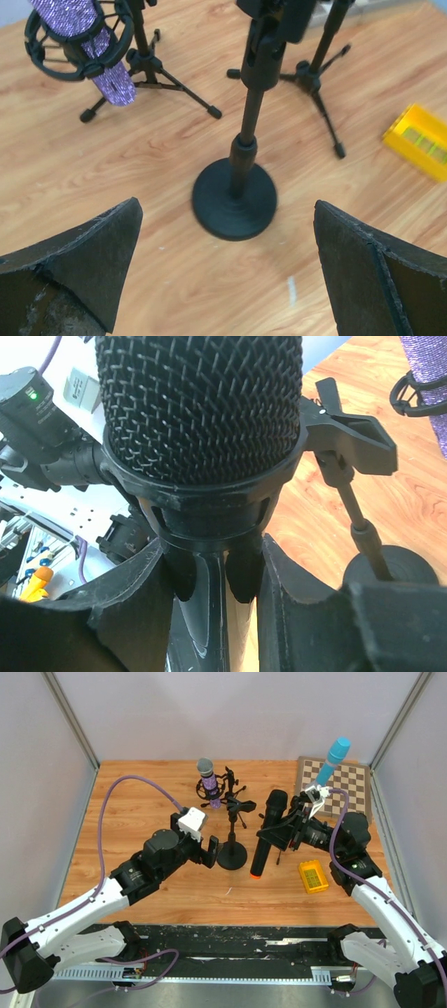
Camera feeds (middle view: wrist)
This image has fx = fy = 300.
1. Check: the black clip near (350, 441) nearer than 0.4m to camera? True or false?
True
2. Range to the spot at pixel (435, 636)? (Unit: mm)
~31mm
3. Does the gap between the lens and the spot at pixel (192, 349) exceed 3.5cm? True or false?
True
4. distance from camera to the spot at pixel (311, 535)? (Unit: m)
~0.494m
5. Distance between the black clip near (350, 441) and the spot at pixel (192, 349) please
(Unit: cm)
~16.1cm
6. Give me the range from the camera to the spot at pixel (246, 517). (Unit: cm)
~10.0cm
